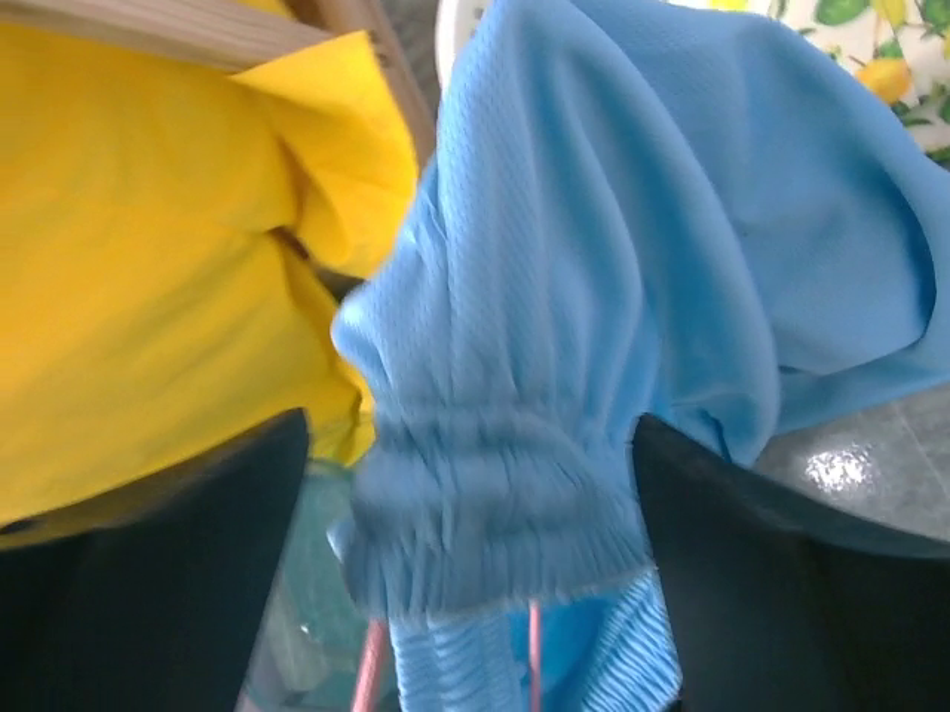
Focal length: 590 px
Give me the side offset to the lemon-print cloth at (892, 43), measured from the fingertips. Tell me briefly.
18.3 centimeters right, roughly.
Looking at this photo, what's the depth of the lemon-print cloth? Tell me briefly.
The depth is 25.4 centimeters.
